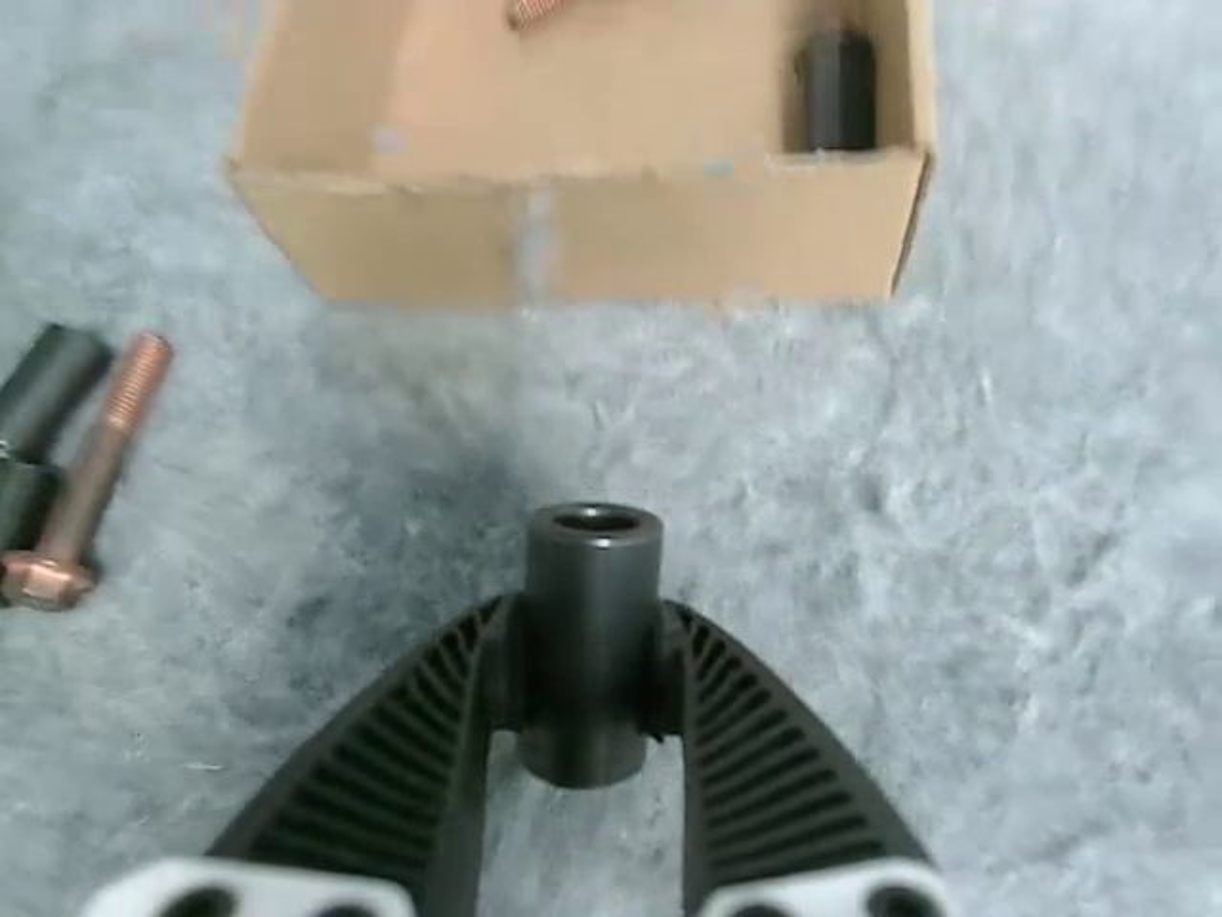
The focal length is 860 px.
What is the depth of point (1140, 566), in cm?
17.9
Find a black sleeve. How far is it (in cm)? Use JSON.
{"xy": [592, 572], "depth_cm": 11.5}
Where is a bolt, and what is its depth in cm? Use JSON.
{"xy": [86, 478], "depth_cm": 21.2}
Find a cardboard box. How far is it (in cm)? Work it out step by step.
Location: (571, 230)
Endpoints: (233, 154), (934, 154)
Apparent span = 934 - 233 = 701 px
Physical span ≈ 14.6 cm
Depth = focal length * physical span / apparent span = 860 * 14.6 / 701 = 17.9 cm
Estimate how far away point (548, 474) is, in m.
0.204
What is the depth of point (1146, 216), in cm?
21.1
